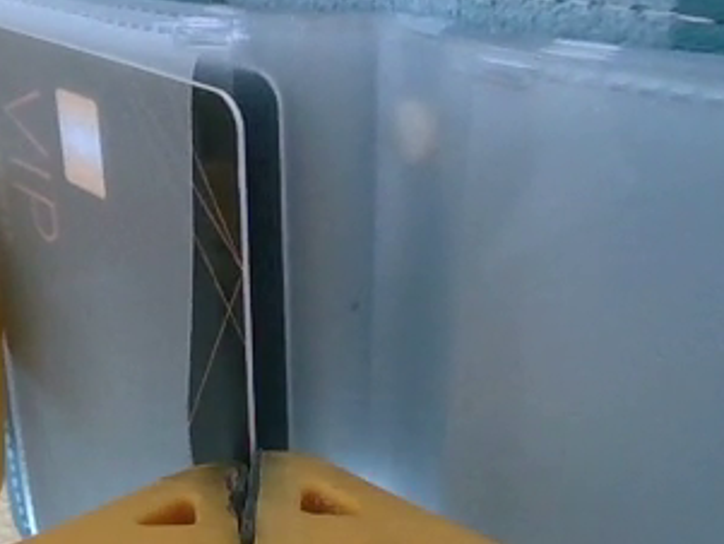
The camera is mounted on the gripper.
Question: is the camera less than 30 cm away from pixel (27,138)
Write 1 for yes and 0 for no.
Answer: 1

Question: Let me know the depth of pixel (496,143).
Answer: Around 8.2 cm.

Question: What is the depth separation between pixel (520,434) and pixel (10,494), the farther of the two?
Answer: That's about 6.9 cm.

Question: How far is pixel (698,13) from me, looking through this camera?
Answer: It's about 7.1 cm away.

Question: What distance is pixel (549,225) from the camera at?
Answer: It's about 8.2 cm away.

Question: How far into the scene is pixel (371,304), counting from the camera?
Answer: 9.7 cm.

